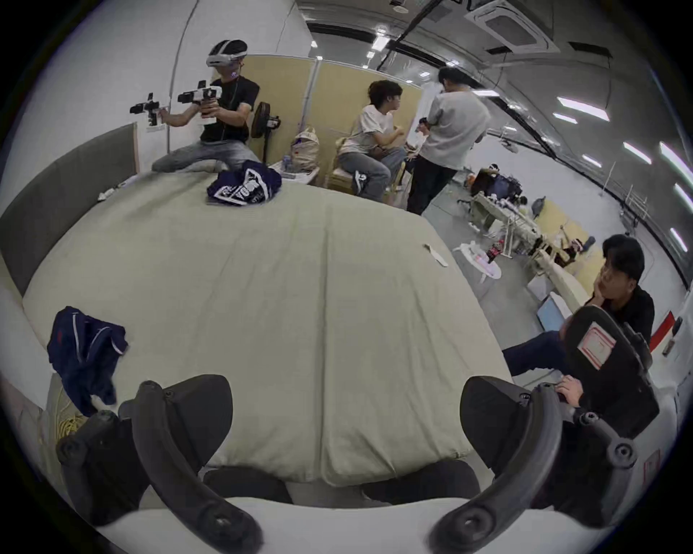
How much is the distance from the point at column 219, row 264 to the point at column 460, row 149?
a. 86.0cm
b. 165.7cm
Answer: b
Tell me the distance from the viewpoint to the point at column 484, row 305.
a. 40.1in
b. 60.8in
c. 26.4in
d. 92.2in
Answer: b
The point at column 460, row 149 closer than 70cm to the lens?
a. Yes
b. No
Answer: b
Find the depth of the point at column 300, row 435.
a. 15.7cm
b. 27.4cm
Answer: b
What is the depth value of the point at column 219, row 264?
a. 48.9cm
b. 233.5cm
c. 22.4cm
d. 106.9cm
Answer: a
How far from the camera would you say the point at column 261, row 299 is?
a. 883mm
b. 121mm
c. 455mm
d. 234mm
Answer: c
